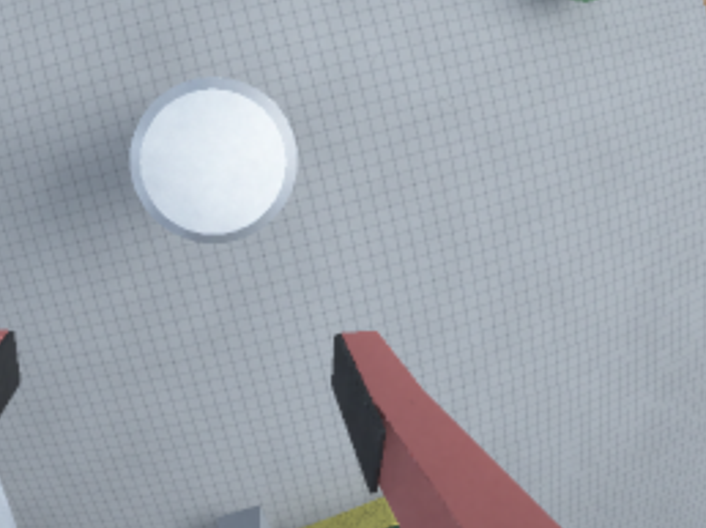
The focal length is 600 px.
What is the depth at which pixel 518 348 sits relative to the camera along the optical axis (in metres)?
0.370

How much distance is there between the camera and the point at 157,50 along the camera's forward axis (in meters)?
0.284

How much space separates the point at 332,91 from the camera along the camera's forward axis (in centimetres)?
30.7

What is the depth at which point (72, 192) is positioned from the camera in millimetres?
295

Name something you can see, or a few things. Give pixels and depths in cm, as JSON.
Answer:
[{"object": "can", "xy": [214, 160], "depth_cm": 17.6}]

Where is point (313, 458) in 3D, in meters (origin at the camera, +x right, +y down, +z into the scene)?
(-0.021, 0.122, 0.363)

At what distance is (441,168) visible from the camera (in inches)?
12.98

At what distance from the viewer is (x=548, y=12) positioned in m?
0.320

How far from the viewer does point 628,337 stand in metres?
0.387

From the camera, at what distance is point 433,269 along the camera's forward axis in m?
0.344
